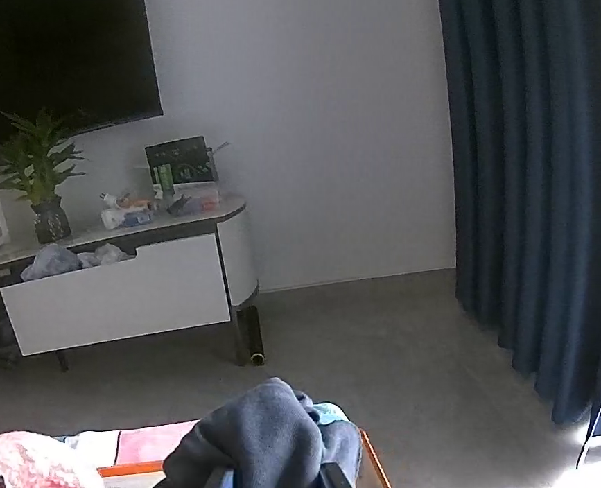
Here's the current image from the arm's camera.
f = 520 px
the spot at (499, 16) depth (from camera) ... 110.7 centimeters.
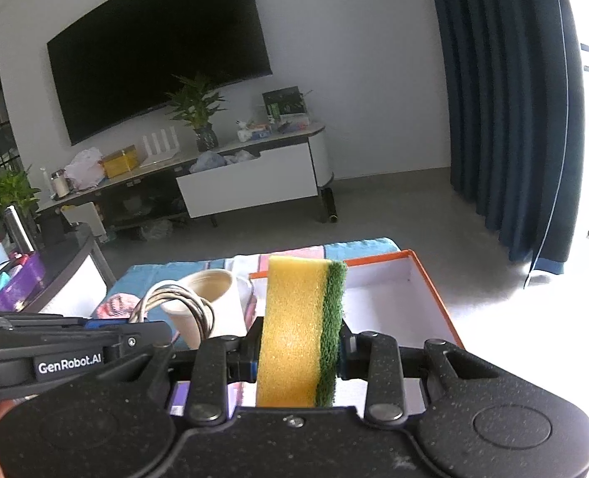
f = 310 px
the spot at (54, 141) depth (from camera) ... 165.8 centimeters.
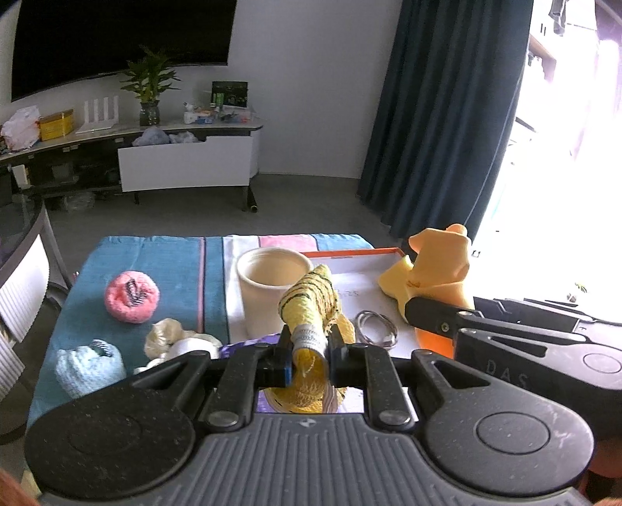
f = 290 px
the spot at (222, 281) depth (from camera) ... 45.3 centimeters.
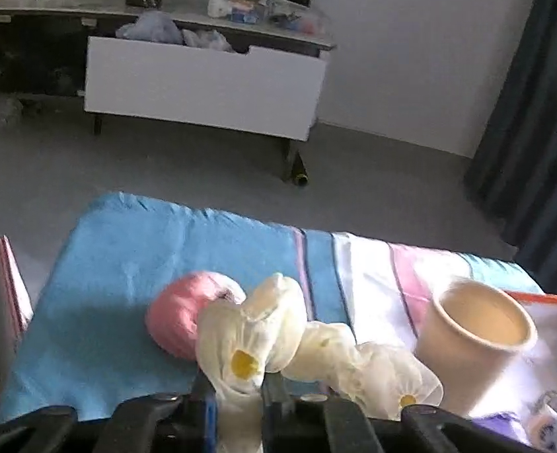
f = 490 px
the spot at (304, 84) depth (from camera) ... 124.6 centimeters.
